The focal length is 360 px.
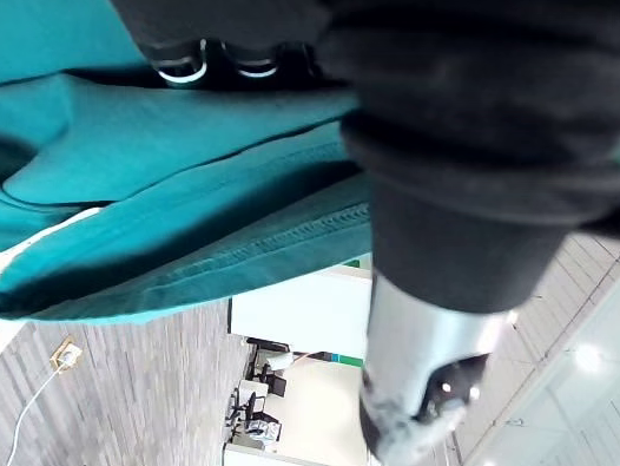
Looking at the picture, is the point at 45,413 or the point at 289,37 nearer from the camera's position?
the point at 289,37

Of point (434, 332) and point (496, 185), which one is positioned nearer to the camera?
point (496, 185)

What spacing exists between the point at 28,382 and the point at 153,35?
138.4 centimetres

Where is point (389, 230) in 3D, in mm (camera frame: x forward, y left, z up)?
(77, -17, 1)

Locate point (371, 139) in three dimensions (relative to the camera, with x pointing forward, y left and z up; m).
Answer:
(0.065, -0.011, 0.017)

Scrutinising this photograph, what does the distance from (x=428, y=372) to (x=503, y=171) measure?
53 mm

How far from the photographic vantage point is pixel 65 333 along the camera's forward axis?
120.3 cm

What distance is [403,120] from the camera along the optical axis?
6.1cm

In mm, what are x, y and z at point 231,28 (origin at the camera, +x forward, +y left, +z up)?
(70, 15, 40)

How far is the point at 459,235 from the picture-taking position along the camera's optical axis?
0.221 ft

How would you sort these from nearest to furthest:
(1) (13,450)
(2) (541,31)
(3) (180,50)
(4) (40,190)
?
1. (2) (541,31)
2. (3) (180,50)
3. (4) (40,190)
4. (1) (13,450)

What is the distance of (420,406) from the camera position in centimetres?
8.8

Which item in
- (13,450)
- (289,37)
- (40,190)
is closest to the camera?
(289,37)

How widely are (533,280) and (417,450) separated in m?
0.052

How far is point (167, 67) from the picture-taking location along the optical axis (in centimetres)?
9.1

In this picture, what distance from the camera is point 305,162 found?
0.114 meters

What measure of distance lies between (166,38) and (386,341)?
0.283ft

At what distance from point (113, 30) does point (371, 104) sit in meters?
0.095

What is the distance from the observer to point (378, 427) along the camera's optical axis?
0.312ft

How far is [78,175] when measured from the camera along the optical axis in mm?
130

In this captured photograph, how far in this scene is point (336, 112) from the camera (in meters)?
0.104

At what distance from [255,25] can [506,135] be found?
49mm
